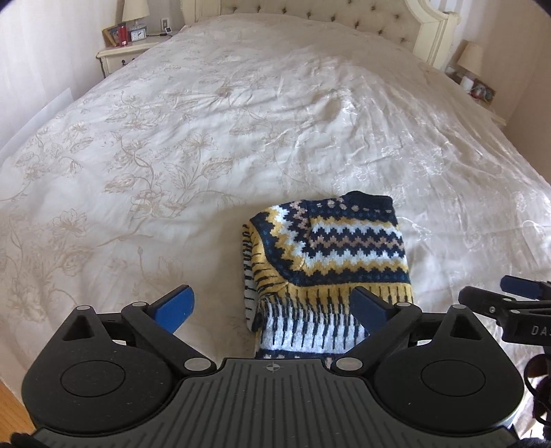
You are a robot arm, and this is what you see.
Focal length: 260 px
| pixel (149, 82) camera depth | 60 cm |
| can see the bedspread | Yep |
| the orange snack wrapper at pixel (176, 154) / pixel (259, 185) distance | Not in frame |
| distance from camera to pixel (268, 243) | 32 cm |
| sweater in view | Yep |
